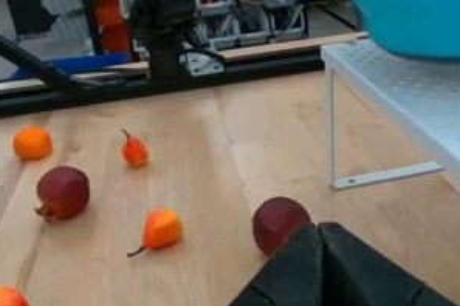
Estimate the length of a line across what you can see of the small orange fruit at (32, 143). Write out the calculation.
True size ~ 4.3 cm
Edge pixels: (13, 143), (51, 143)
Apparent size = 51 - 13 = 38 px
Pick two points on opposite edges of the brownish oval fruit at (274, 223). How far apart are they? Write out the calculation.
True size ~ 4.4 cm
Edge pixels: (254, 240), (298, 203)
Apparent size = sqrt((298 - 254)**2 + (240 - 203)**2) = 57 px
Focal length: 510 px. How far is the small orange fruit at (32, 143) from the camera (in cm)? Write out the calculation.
Distance = focal length * true size / apparent size = 510 * 4.3 / 38 = 57.7 cm
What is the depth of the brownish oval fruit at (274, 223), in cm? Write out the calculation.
Distance = focal length * true size / apparent size = 510 * 4.4 / 57 = 39.4 cm
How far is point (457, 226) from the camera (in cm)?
41.4
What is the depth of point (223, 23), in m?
2.41
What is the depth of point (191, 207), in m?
0.47
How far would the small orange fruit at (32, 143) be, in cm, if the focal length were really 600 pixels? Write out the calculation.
Distance = focal length * true size / apparent size = 600 * 4.3 / 38 = 67.9 cm
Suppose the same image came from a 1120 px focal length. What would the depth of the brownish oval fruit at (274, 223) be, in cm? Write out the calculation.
Distance = focal length * true size / apparent size = 1120 * 4.4 / 57 = 86.5 cm
